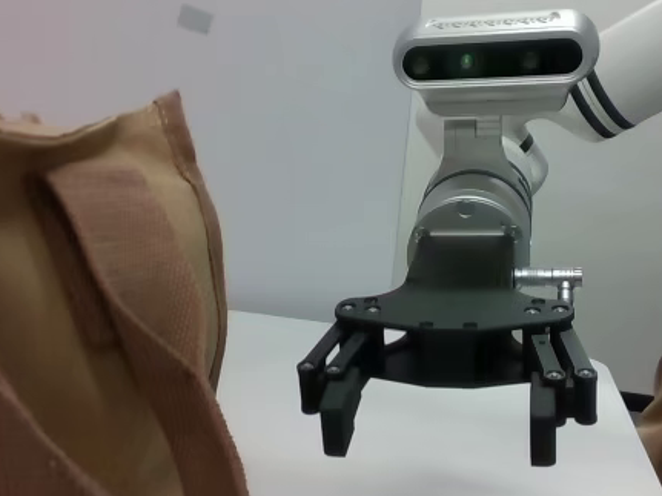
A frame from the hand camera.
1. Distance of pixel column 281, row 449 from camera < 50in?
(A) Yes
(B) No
A
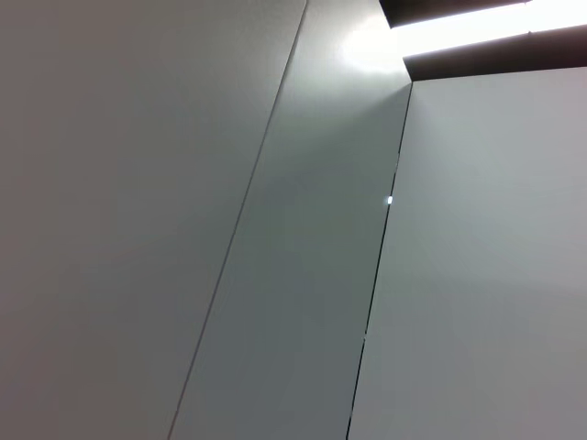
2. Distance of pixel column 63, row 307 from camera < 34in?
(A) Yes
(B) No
A
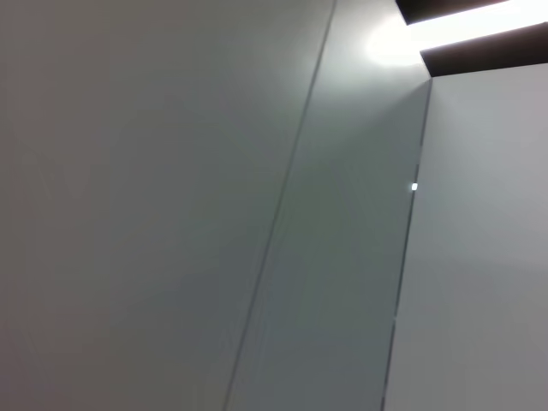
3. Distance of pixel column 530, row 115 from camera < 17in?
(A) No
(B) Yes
A
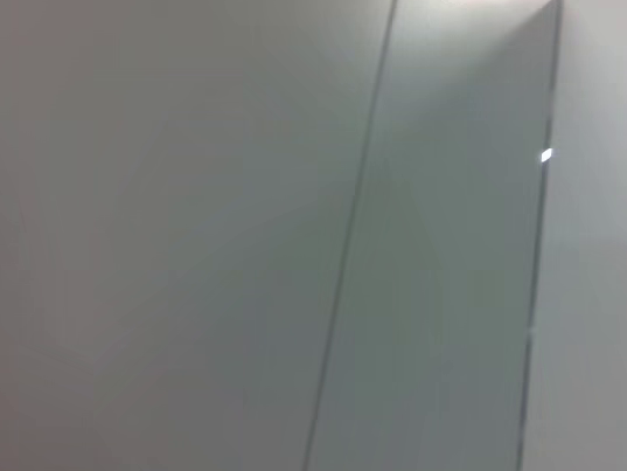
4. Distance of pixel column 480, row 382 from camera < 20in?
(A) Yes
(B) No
B
